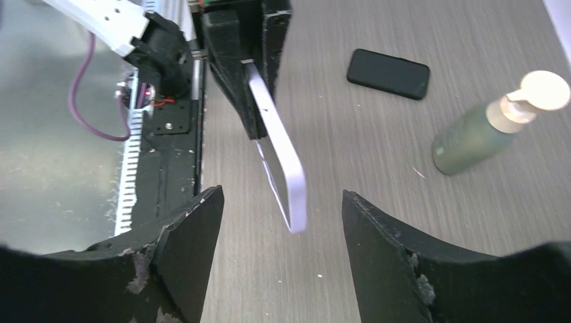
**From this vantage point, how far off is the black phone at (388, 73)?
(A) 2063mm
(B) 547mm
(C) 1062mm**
(B)

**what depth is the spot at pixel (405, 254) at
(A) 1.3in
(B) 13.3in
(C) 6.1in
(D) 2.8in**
(D)

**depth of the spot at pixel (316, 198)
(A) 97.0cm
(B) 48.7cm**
(B)

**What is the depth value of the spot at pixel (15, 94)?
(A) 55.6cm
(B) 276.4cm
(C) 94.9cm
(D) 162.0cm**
(A)

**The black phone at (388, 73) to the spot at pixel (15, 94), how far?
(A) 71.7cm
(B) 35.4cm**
(A)

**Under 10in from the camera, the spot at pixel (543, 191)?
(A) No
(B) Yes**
(A)

